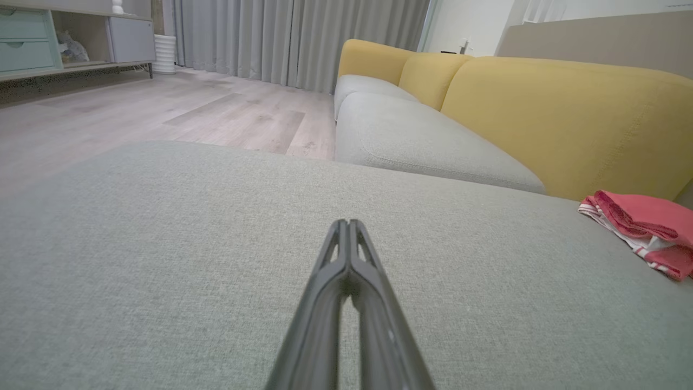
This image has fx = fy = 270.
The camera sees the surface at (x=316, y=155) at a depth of one hundred forty-six centimetres.
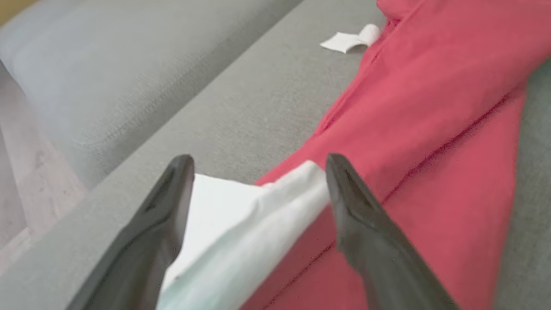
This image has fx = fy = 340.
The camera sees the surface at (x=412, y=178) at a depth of sixteen centimetres.
